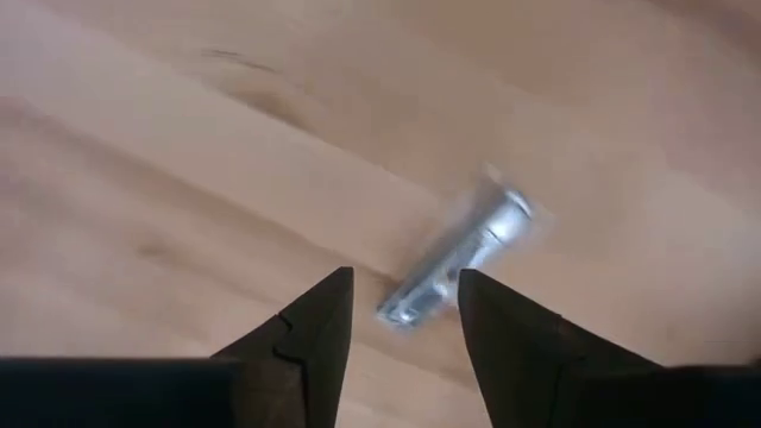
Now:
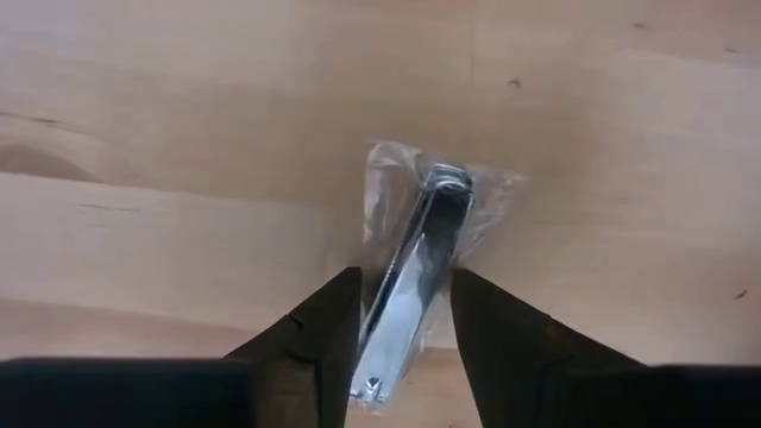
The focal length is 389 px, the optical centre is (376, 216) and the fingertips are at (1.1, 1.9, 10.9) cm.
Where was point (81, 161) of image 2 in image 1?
[309, 116]
